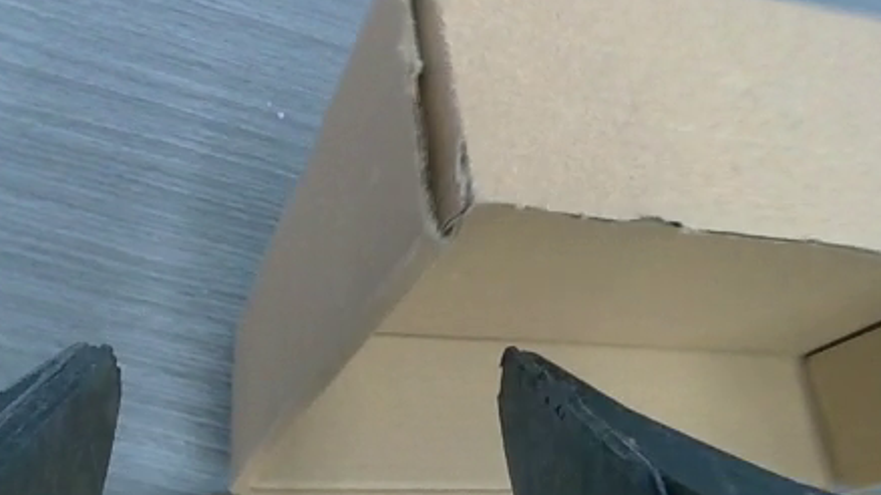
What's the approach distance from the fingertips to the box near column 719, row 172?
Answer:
1.2 centimeters
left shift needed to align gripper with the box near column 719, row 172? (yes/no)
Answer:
no
